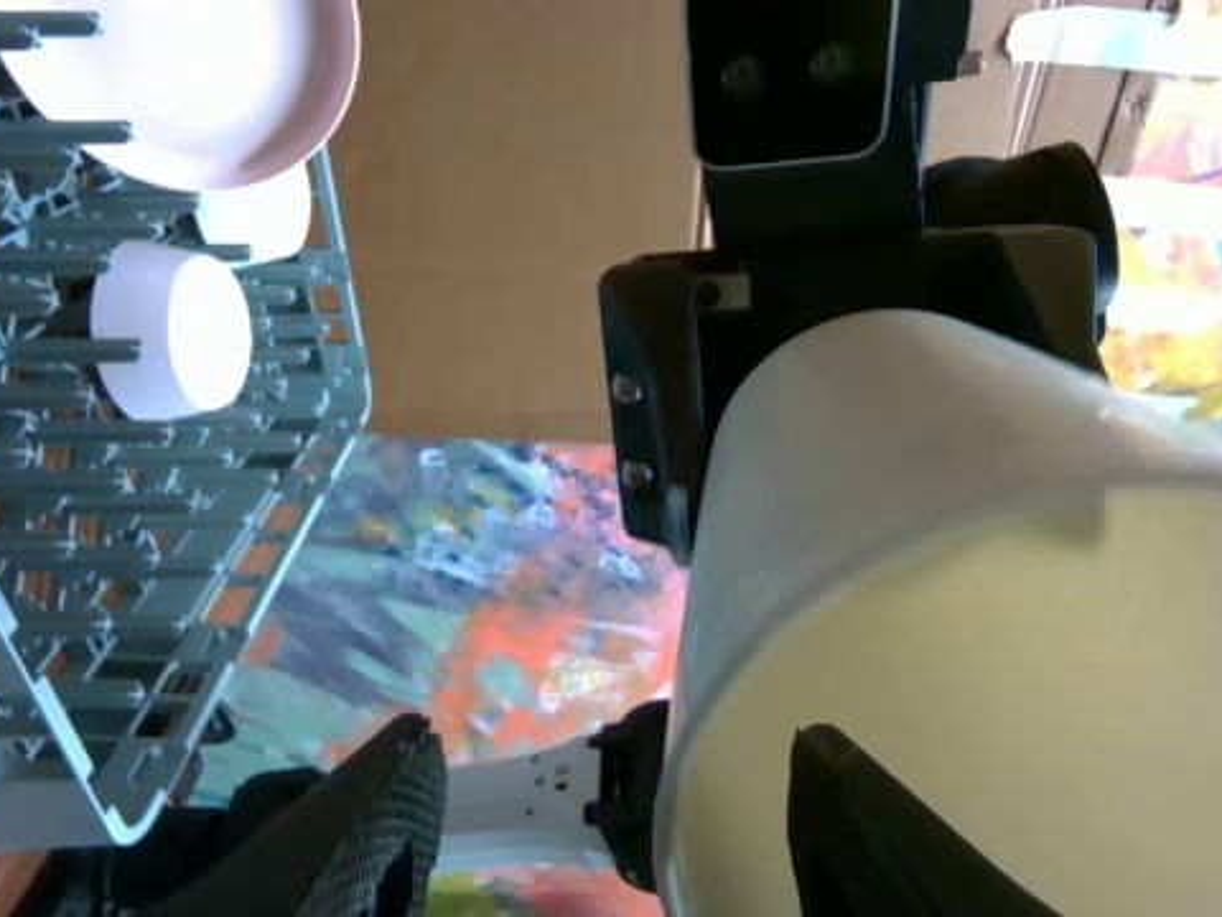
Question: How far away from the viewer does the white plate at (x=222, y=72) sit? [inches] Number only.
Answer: 19

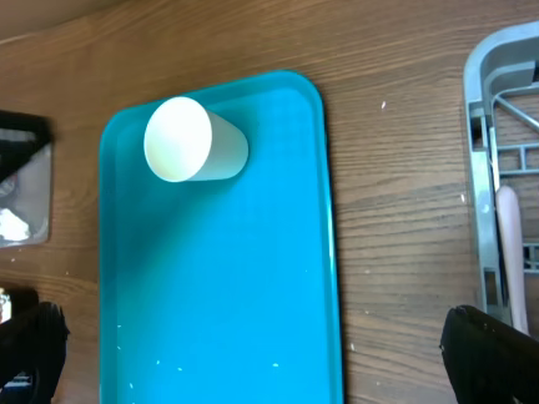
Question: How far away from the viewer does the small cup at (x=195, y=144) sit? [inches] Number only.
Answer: 14

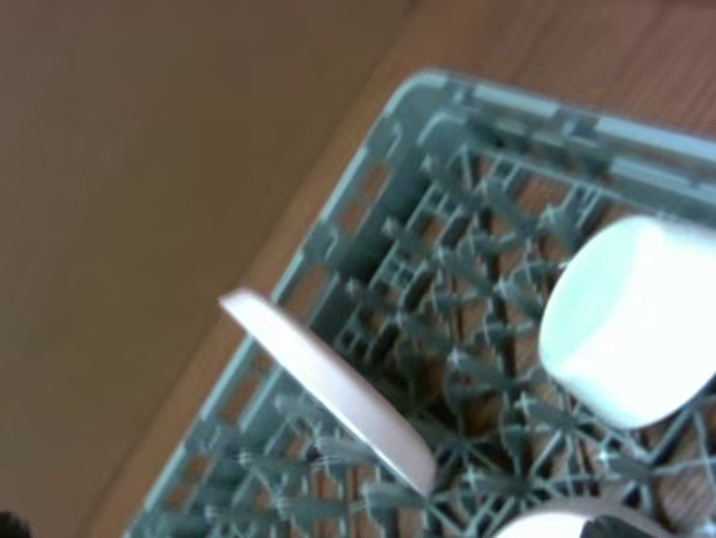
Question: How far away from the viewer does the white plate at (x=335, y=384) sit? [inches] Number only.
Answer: 12

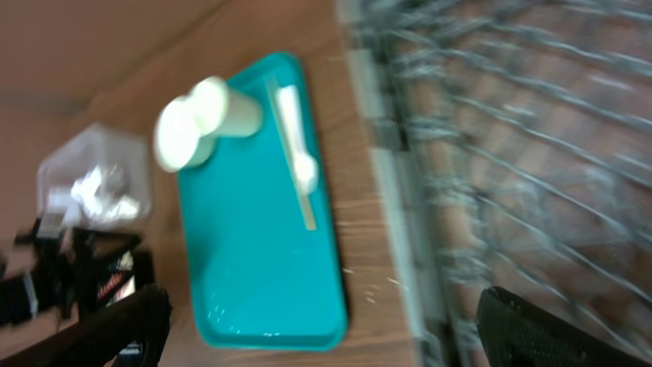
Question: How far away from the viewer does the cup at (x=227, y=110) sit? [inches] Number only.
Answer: 17

